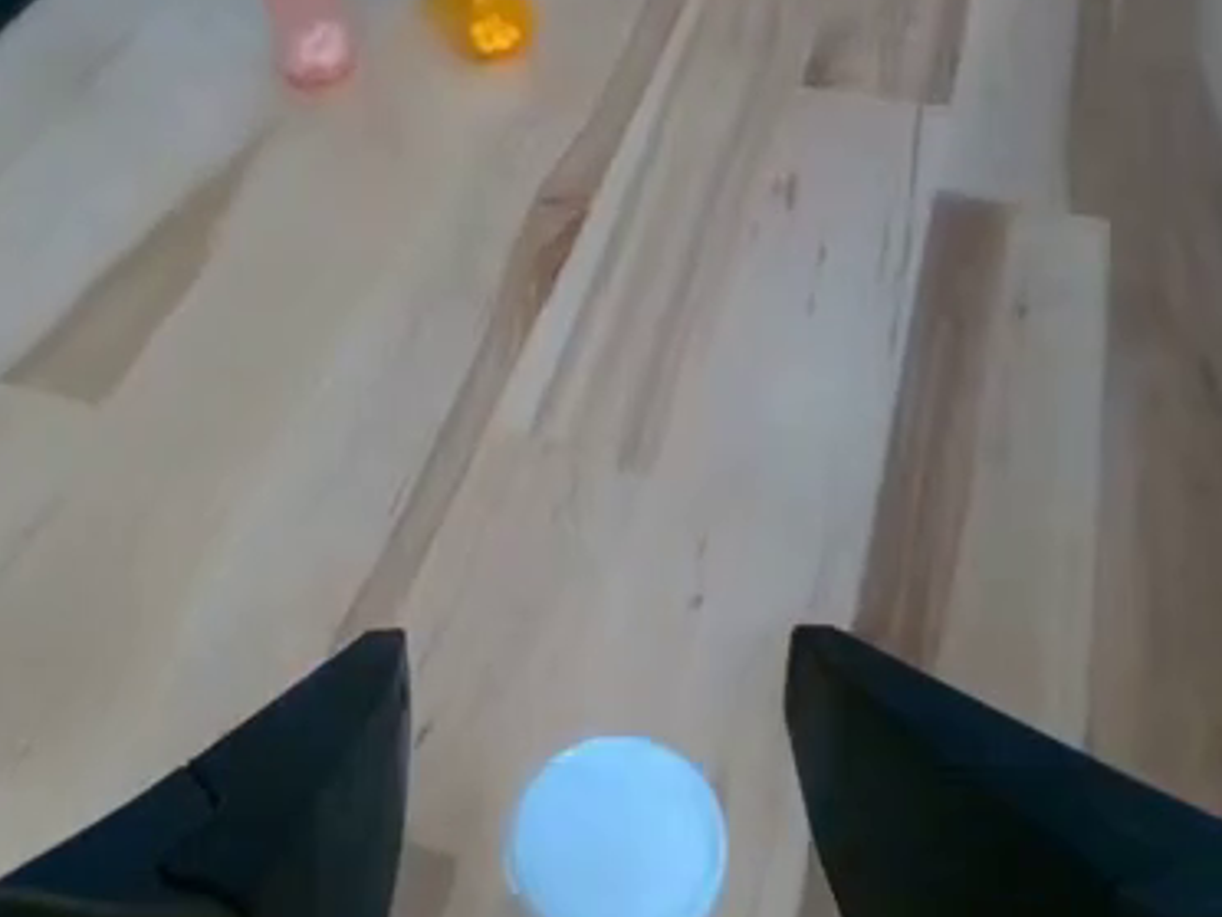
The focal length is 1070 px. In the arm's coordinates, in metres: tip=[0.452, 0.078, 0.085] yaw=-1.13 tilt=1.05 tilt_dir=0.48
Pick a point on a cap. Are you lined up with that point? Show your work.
Cap: pixel (619, 820)
Where the gripper would land if lowered vertically: (611, 791)
Gap right in the picture ≈ 0.001 m
Gap up in the picture ≈ -0.004 m
Picture right, in the arm's axes = (cos(yaw), sin(yaw)) = (cos(-1.13), sin(-1.13)) = (0.427, -0.904)
Picture up, in the arm's axes = (-sin(yaw), cos(yaw)) = (0.904, 0.427)
Move = gap right * picture right + gap up * picture up = 0.001 * (0.427, -0.904) + (-0.004) * (0.904, 0.427) = (-0.003, -0.003) m
Target = tip + move = (0.452, 0.078) + (-0.003, -0.003) = (0.449, 0.075) m
Distance to move = sqrt((-0.003)^2 + (-0.003)^2) = 0.004 m
Lined up (within 0.02 m)? 0.004 < 0.02, so yes
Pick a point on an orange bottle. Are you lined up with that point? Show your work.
Orange bottle: pixel (330, 41)
Where the gripper would land if lowered vertically: (611, 791)
Gap right in the picture ≈ -0.073 m
Gap up in the picture ≈ 0.260 m
Picture right, in the arm's axes = (cos(yaw), sin(yaw)) = (cos(-1.13), sin(-1.13)) = (0.427, -0.904)
Picture up, in the arm's axes = (-sin(yaw), cos(yaw)) = (0.904, 0.427)
Move = gap right * picture right + gap up * picture up = -0.073 * (0.427, -0.904) + 0.260 * (0.904, 0.427) = (0.204, 0.177) m
Target = tip + move = (0.452, 0.078) + (0.204, 0.177) = (0.656, 0.255) m
Distance to move = sqrt(0.204^2 + 0.177^2) = 0.270 m
Lined up (within 0.02 m)? 0.270 >= 0.02, so no
